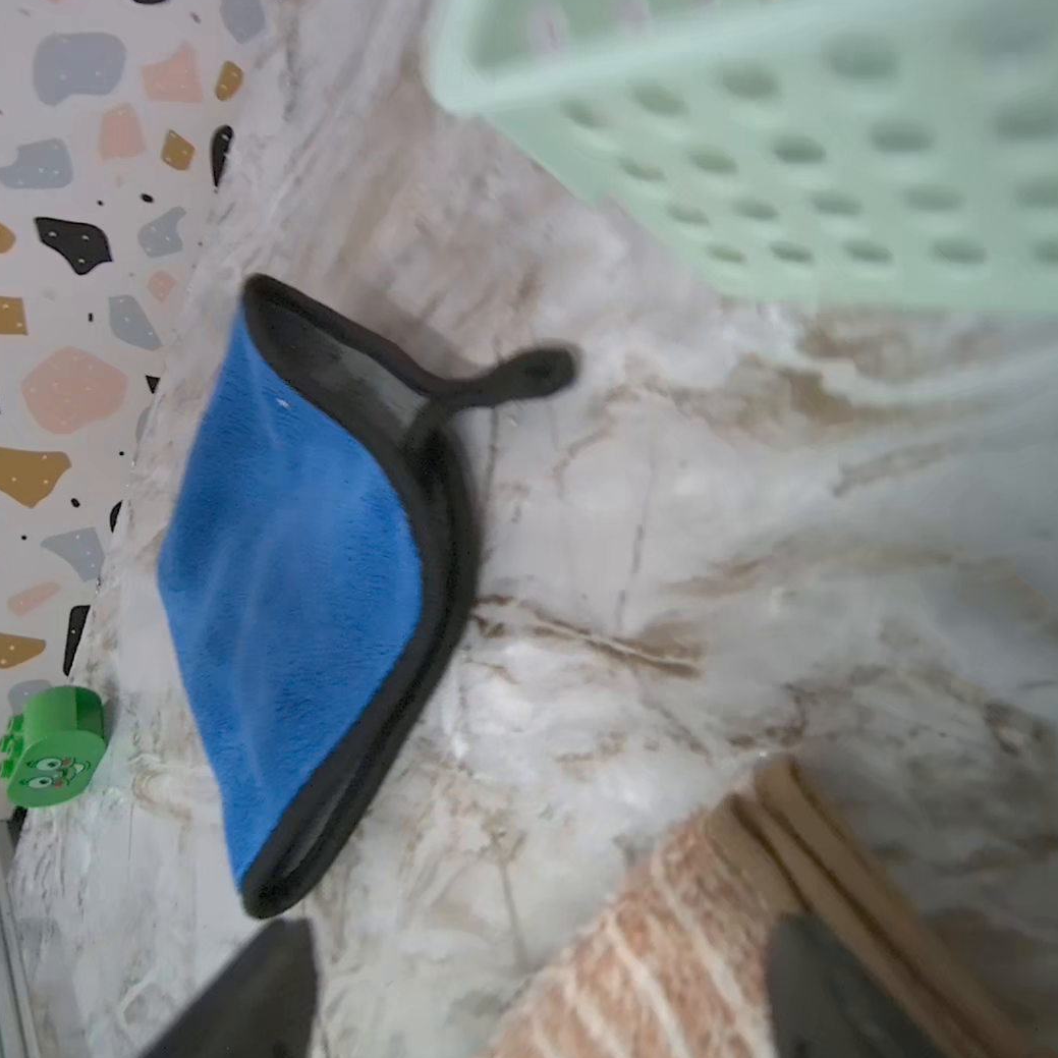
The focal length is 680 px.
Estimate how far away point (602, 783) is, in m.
0.165
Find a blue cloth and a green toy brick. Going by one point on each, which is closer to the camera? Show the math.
Blue cloth: at (300, 591), depth ≈ 23.2 cm
Green toy brick: at (55, 746), depth ≈ 37.1 cm
Depths: 23.2 < 37.1
Answer: blue cloth
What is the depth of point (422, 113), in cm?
28.6
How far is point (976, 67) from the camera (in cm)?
7.5
